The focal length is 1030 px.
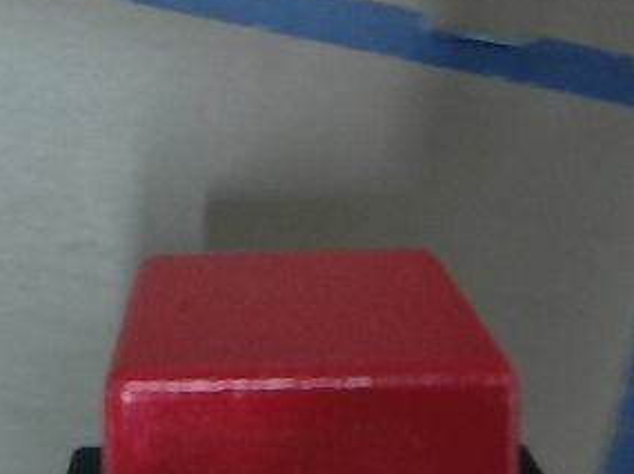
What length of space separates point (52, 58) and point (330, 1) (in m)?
0.055

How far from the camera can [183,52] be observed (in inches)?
7.78

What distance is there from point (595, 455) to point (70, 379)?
109 millimetres

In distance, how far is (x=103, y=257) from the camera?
0.206 metres

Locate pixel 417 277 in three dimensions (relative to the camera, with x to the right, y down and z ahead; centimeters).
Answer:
(1.5, 0.6, 16.3)

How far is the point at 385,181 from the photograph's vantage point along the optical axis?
8.17 inches

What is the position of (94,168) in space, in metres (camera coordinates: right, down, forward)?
(-0.044, -0.013, 0.201)

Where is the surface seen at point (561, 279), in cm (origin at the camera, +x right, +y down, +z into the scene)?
(4.9, 0.8, 21.6)

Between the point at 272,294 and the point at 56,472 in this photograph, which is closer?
the point at 272,294

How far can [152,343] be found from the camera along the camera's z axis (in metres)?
0.137

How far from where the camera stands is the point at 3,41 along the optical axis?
0.635ft

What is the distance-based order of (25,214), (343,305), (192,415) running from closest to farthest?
(192,415), (343,305), (25,214)

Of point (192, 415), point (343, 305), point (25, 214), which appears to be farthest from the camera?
point (25, 214)

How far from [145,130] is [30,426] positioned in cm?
6.6

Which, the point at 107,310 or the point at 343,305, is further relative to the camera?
the point at 107,310

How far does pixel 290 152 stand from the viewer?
8.04 inches

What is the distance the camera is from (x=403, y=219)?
8.26 inches

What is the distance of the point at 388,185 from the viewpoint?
20.8 centimetres

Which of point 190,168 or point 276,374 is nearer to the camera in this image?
point 276,374

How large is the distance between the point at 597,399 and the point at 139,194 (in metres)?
0.103

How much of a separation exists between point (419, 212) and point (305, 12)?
46 millimetres

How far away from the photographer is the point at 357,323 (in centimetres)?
14.3

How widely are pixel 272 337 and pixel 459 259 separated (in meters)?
0.082
